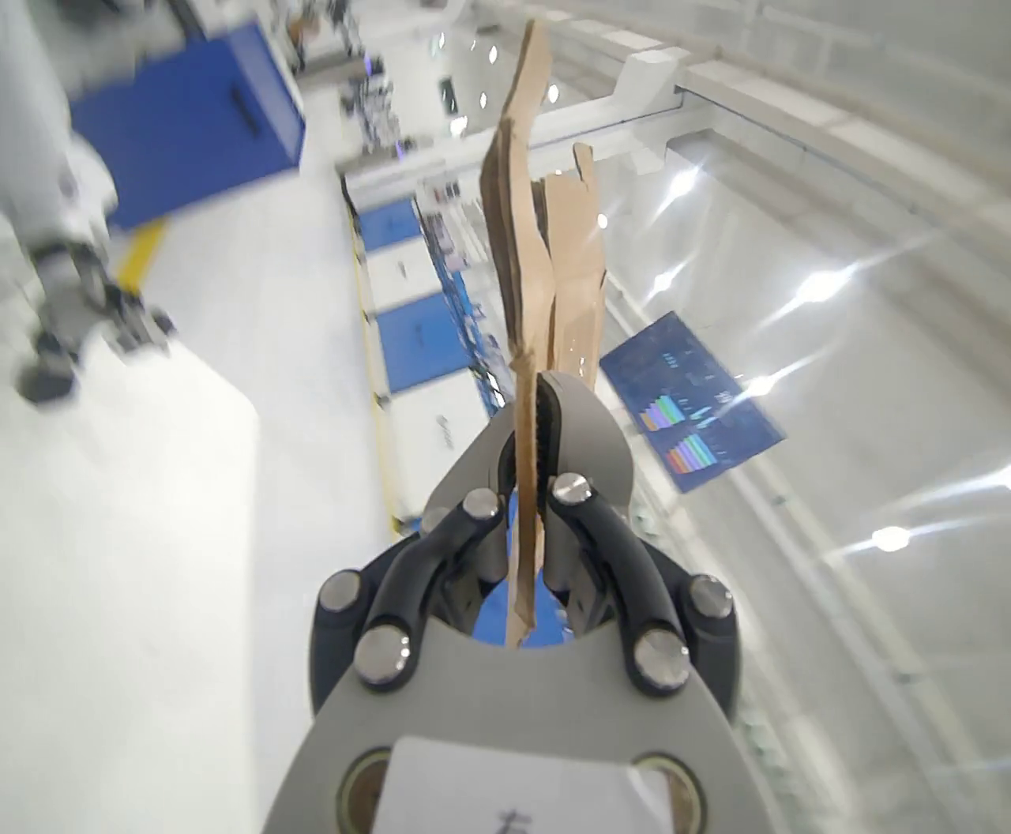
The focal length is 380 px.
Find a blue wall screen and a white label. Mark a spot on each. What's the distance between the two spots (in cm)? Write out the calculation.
Blue wall screen: at (687, 403), depth ≈ 428.5 cm
White label: at (517, 790), depth ≈ 4.4 cm
Difference in the image plane ≈ 189.8 cm
Depth difference = 428.5 - 4.4 = 424.1 cm
Straight-line distance = √(difference in the image plane² + depth difference²) = √(189.8² + 424.1²) = 464.6 cm
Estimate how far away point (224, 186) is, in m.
1.13
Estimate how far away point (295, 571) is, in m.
1.92
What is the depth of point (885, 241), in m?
3.10
